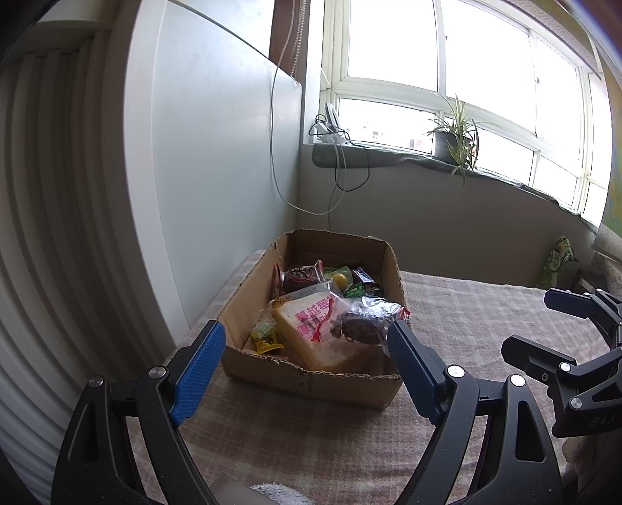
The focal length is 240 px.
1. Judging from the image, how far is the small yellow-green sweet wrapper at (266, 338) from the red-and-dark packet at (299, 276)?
Roughly 0.104 metres in a straight line.
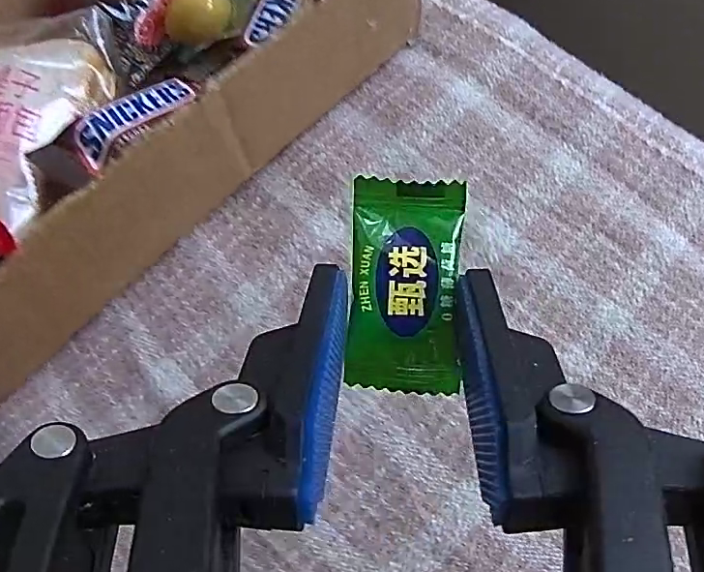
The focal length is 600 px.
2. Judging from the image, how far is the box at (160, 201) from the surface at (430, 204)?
Roughly 0.097 metres in a straight line.
